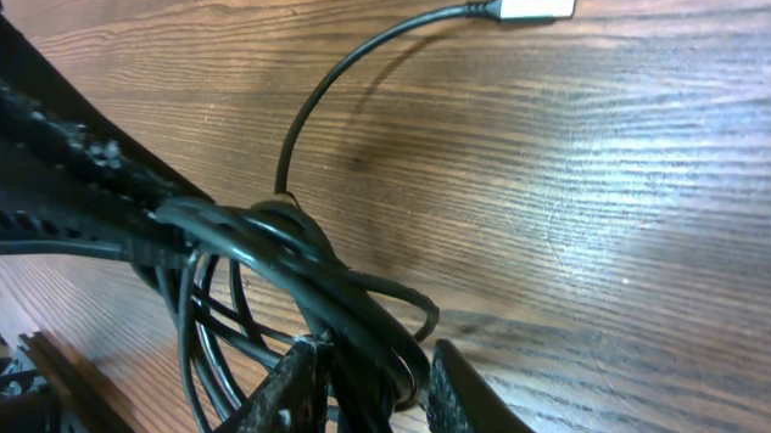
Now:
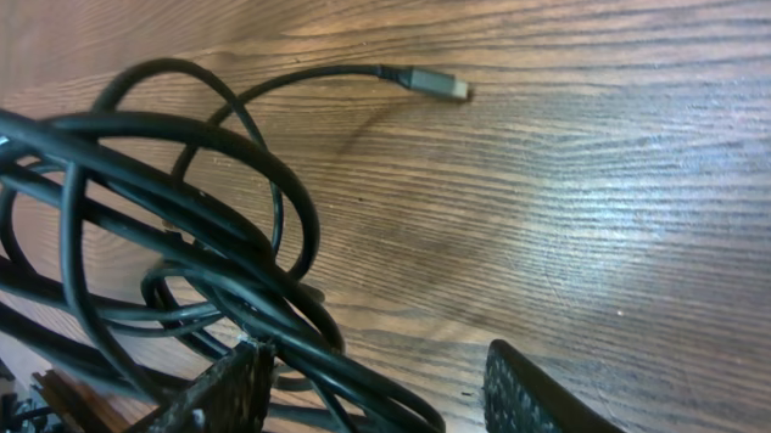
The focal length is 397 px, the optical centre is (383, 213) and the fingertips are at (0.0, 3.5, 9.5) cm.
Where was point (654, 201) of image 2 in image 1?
[670, 163]
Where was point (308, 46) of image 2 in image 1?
out of view
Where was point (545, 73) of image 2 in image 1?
[559, 25]
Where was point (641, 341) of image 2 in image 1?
[645, 310]
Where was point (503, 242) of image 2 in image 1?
[505, 206]
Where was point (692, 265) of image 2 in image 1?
[706, 232]
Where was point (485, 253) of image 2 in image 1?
[485, 217]
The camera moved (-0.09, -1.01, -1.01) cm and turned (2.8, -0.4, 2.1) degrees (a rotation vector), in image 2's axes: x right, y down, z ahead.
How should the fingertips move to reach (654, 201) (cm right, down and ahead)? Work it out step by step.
Match in image 1: (670, 163)
Lens distortion: small
With the camera's turn undone = (670, 163) rotated by (-2.8, 0.4, -2.1) degrees = (671, 172)
Disparity in y = 172 − 201 = -29 px
Pixels from centre = 172 − 213 = -41 px
Depth = (focal length × move down − pixels from centre × move ahead) / disparity = (397 × (-1.01) − (-41) × (-1.01)) / (-29) = (-400.97 − 41.41) / (-29) = -442.38 / (-29) = 15.3 cm
Right of the camera = (x − centre x) × depth / focal length = (654 − 383) × 15.3 / 397 = 10.4 cm
Down from the camera = (y − centre y) × depth / focal length = (201 − 213) × 15.3 / 397 = -0.5 cm
Offset = (right, down, depth) − fingertips = (10.4, -0.5, 15.3) − (0.0, 3.5, 9.5) = (10.4, -4.0, 5.8) cm
Would the fingertips close on that exact spot? no
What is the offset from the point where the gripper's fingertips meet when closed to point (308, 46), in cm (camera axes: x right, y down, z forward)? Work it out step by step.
Match in image 1: out of view, so can't triangulate
Estimated depth ≈ 26.4 cm
Right of the camera = (x − centre x) × depth / focal length = (308 − 383) × 26.4 / 397 = -5.0 cm
Down from the camera = (y − centre y) × depth / focal length = (46 − 213) × 26.4 / 397 = -11.1 cm
Offset = (right, down, depth) − fingertips = (-5.0, -11.1, 26.4) − (0.0, 3.5, 9.5) = (-5.0, -14.6, 16.9) cm
Would the fingertips close on that exact spot? no
